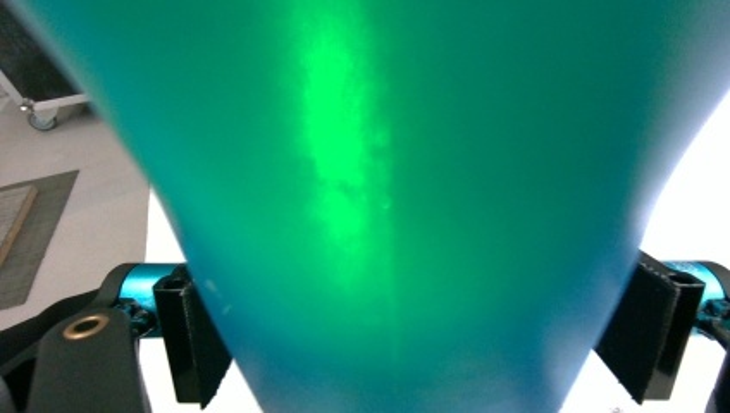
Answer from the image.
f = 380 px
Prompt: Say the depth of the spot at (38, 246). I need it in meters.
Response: 1.24

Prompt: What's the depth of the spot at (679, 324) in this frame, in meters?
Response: 0.07

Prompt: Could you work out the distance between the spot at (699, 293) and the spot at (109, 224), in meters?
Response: 1.55

